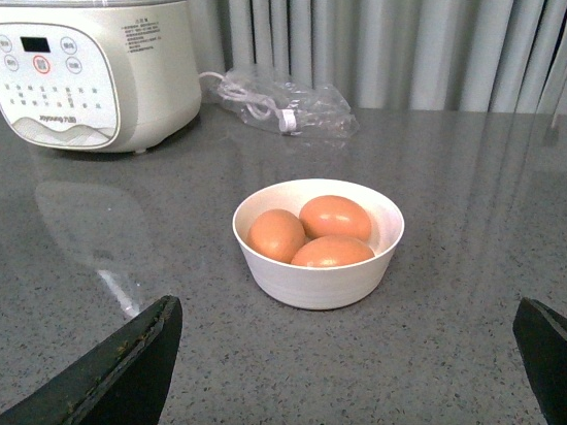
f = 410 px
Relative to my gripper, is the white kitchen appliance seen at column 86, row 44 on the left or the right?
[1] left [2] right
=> [1]
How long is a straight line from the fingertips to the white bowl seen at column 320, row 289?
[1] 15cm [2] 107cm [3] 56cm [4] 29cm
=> [1]
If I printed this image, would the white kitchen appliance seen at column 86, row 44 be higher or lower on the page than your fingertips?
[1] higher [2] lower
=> [1]
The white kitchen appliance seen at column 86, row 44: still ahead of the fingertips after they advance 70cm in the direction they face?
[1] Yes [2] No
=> [2]
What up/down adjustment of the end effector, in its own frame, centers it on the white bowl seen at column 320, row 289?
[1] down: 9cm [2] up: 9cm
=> [1]
